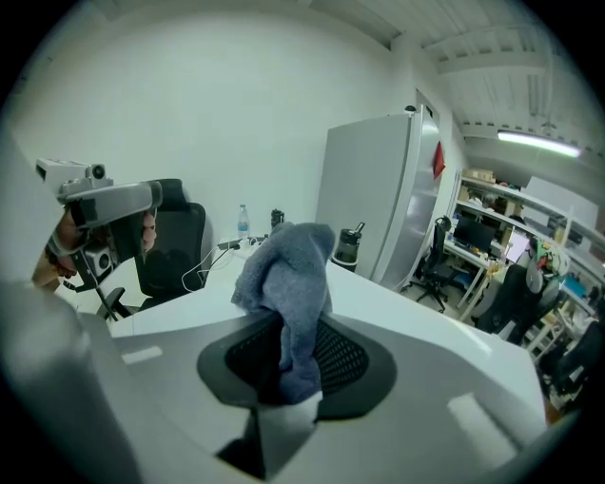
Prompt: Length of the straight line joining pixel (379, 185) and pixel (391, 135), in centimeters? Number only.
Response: 21.7

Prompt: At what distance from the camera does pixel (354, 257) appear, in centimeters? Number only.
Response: 45.5

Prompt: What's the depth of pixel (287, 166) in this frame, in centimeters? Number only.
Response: 84.7

